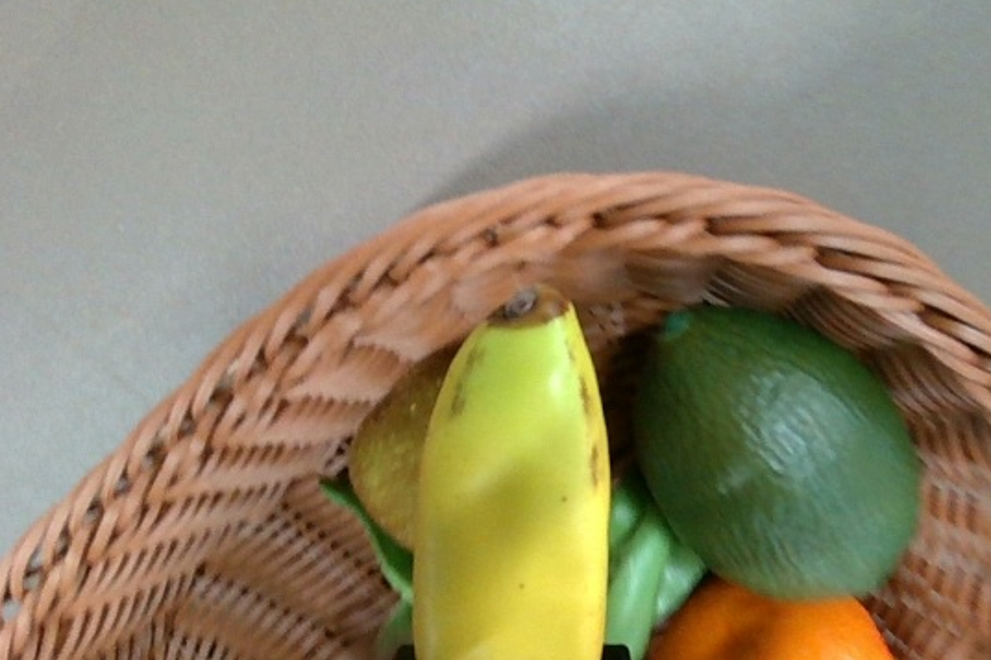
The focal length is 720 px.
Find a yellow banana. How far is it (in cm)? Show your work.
Location: (511, 529)
Edges: (414, 571), (605, 576)
Span in the image = sqrt((605 - 414)^2 + (576 - 571)^2) = 191 px
Real span ≈ 3.6 cm
Depth = focal length * real span / span in the image = 720 * 3.6 / 191 = 13.6 cm
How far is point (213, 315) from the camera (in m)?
0.218
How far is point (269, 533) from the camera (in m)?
0.239
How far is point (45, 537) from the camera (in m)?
0.176
